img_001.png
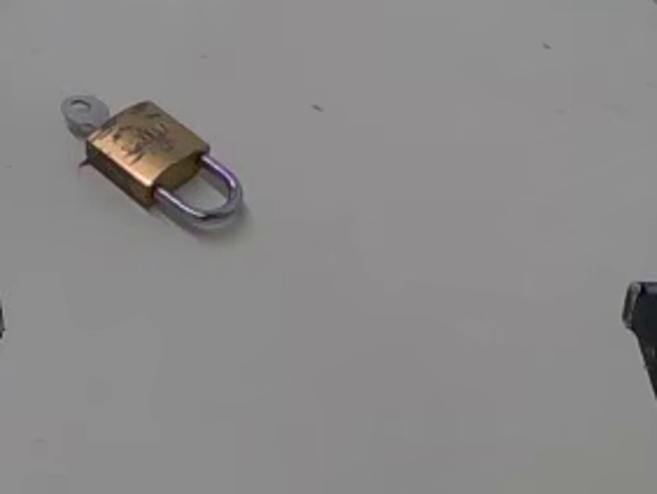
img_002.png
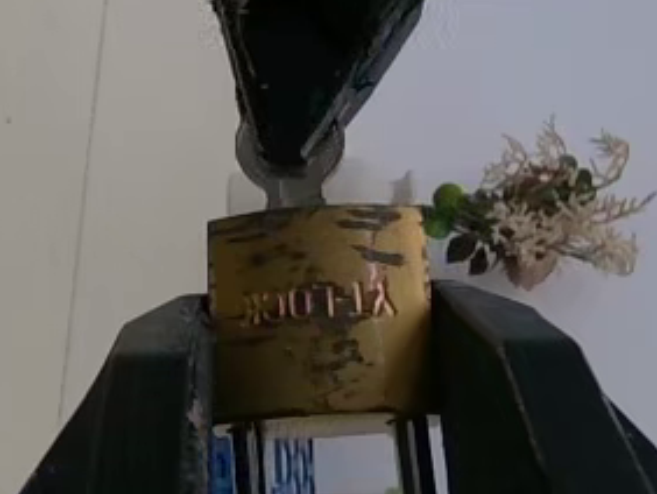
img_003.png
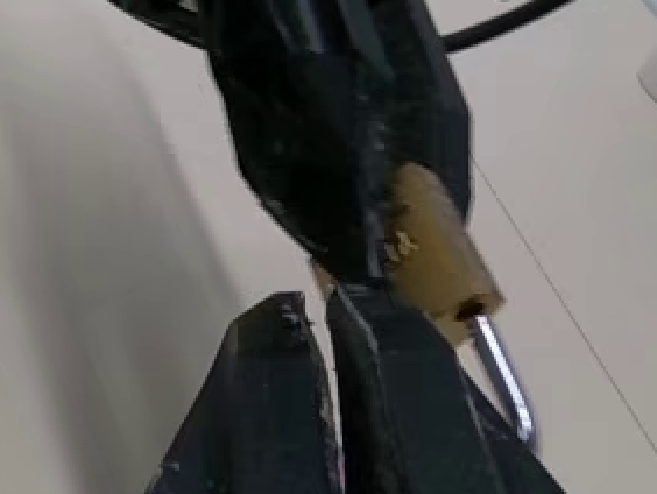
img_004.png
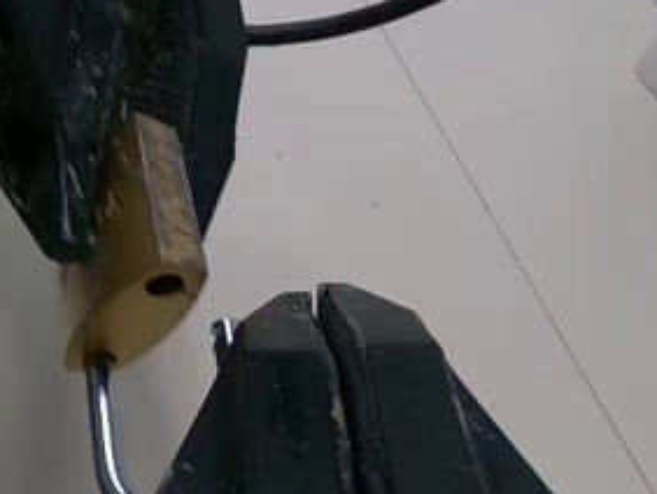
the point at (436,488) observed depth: 0.066 m
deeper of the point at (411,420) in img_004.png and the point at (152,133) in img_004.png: The point at (152,133) in img_004.png
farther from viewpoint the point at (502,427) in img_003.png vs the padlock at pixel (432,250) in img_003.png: The padlock at pixel (432,250) in img_003.png
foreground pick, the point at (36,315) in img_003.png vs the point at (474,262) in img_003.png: The point at (474,262) in img_003.png
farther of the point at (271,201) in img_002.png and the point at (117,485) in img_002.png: The point at (271,201) in img_002.png
